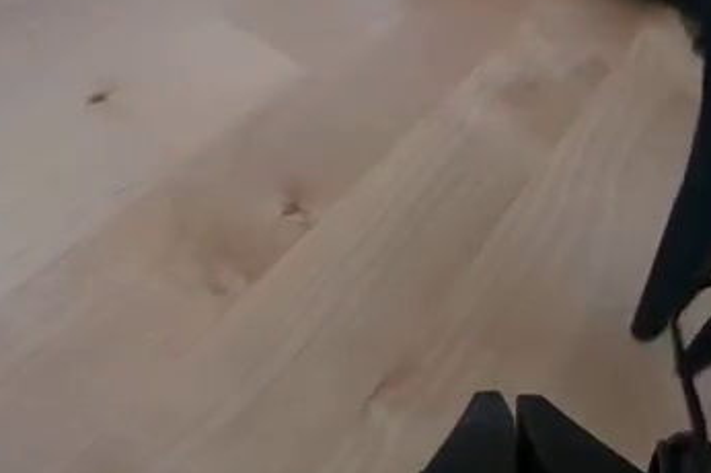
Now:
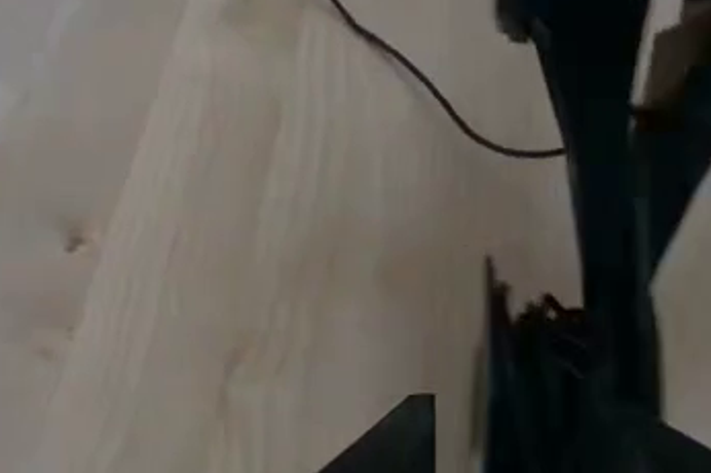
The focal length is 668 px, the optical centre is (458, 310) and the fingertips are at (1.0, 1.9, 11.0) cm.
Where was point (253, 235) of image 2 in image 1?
[454, 278]
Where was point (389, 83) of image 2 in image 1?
[631, 203]
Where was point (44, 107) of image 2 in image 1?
[320, 95]
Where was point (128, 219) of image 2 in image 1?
[348, 211]
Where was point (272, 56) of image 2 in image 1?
[533, 138]
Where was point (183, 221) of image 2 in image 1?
[396, 236]
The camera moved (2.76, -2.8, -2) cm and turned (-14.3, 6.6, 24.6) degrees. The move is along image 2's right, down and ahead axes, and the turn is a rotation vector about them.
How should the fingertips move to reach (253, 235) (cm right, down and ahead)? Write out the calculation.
Same point in image 1: (454, 278)
Lens distortion: small
With the camera's turn undone = (454, 278) rotated by (14.3, -6.6, -24.6) degrees = (326, 131)
Parallax in y = 131 − 235 = -104 px
Pixels from centre = 131 − 310 = -179 px
Depth = (focal length × move down − pixels from centre × move ahead) ÷ parallax = (668 × (-2.8) − (-179) × (-2)) ÷ (-104) = (-1870.4 − 358) ÷ (-104) = -2228.4 ÷ (-104) = 21.4 cm
Right of the camera = (x − centre x) × depth ÷ focal length = (253 − 458) × 21.4 ÷ 668 = -6.6 cm
Down from the camera = (y − centre y) × depth ÷ focal length = (235 − 310) × 21.4 ÷ 668 = -2.4 cm
From the fingertips = (right, down, depth) − fingertips = (-6.6, -2.4, 21.4) − (1.0, 1.9, 11.0) = (-7.6, -4.3, 10.4) cm
Would closing now pinch that exact spot? no
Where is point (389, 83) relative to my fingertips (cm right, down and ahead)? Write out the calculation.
Same point in image 1: (631, 203)
Lens distortion: small
With the camera's turn undone = (631, 203) rotated by (14.3, -6.6, -24.6) degrees = (463, -22)
Parallax in y = -22 − 83 = -105 px
Pixels from centre = -22 − 310 = -332 px
Depth = (focal length × move down − pixels from centre × move ahead) ÷ parallax = (668 × (-2.8) − (-332) × (-2)) ÷ (-105) = (-1870.4 − 664) ÷ (-105) = -2534.4 ÷ (-105) = 24.1 cm
Right of the camera = (x − centre x) × depth ÷ focal length = (389 − 458) × 24.1 ÷ 668 = -2.5 cm
Down from the camera = (y − centre y) × depth ÷ focal length = (83 − 310) × 24.1 ÷ 668 = -8.2 cm
From the fingertips = (right, down, depth) − fingertips = (-2.5, -8.2, 24.1) − (1.0, 1.9, 11.0) = (-3.5, -10.1, 13.1) cm
Would closing now pinch that exact spot? no
